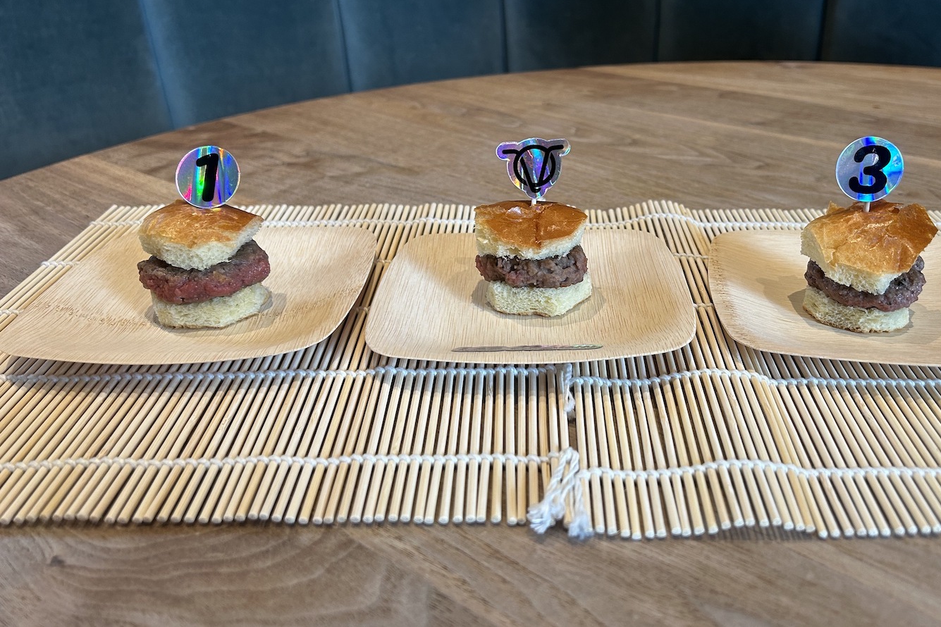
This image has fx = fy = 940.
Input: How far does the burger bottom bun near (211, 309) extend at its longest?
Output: 52 mm.
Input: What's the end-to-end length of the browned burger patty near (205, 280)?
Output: 62 mm.
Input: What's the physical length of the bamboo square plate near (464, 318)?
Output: 152 mm.
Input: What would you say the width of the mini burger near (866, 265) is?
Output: 60 mm.
